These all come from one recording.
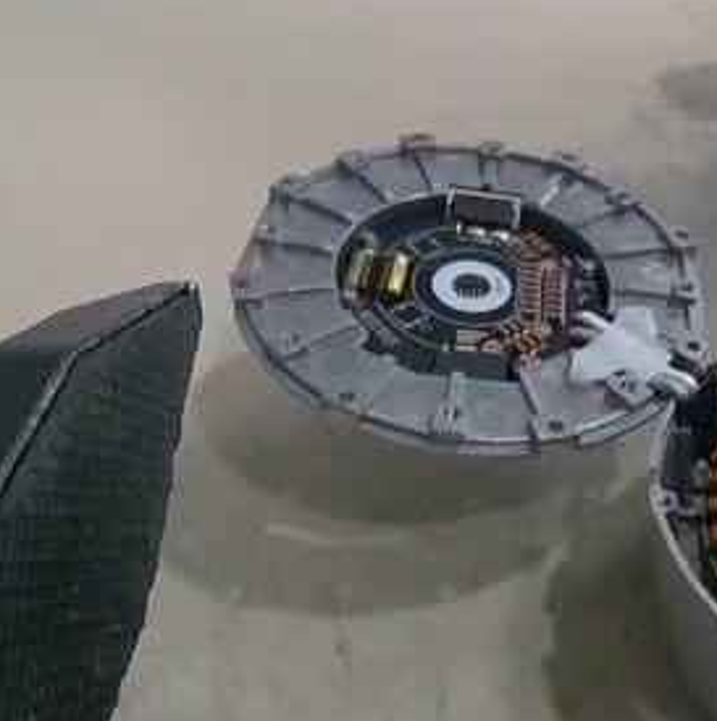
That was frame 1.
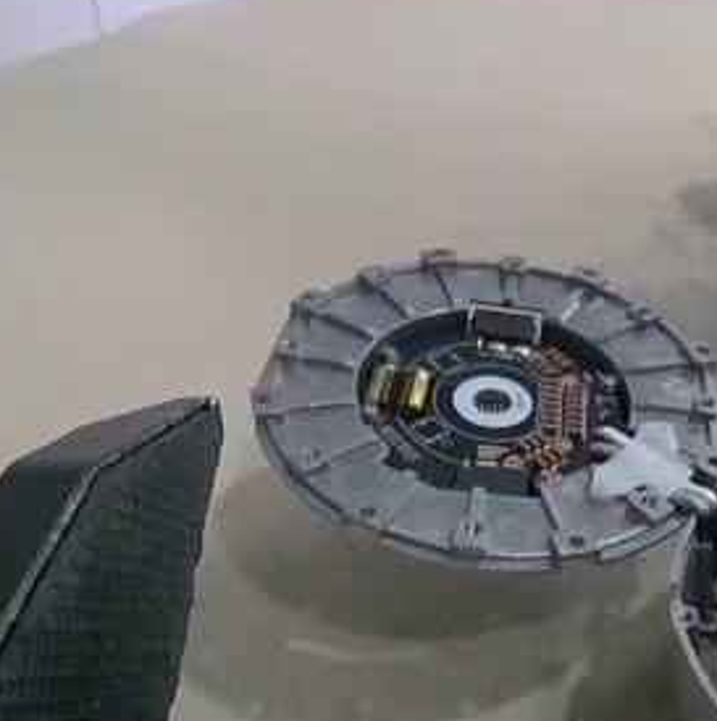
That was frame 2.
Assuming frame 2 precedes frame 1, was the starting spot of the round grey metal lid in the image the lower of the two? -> yes
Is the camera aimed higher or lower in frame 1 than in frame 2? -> lower
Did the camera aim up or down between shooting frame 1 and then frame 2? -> up
